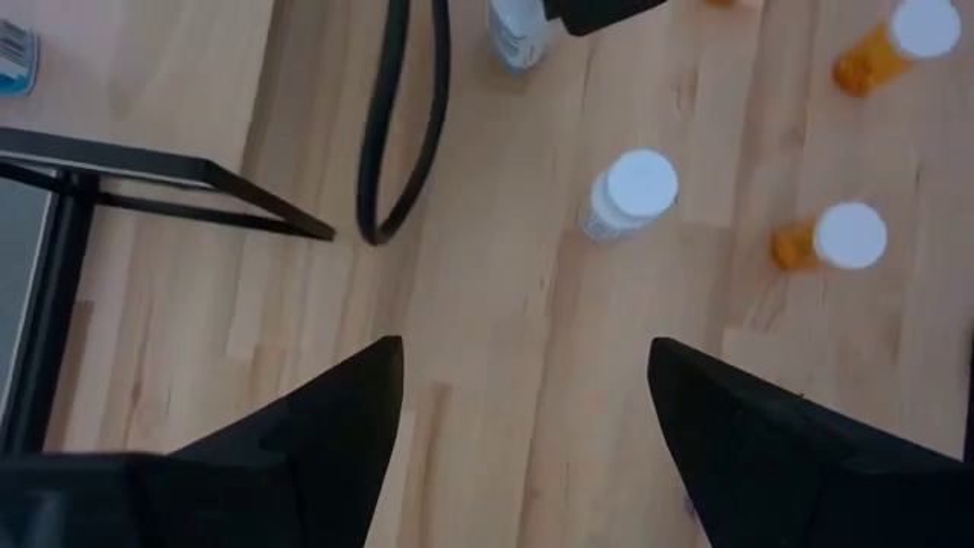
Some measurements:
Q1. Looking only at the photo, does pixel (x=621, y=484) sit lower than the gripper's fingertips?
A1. yes

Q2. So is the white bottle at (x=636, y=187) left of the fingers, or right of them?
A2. right

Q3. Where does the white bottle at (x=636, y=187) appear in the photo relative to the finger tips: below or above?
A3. above

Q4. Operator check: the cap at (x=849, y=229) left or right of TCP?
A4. right

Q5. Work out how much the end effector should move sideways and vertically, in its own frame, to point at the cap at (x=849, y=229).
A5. right 23.4 cm, down 2.6 cm

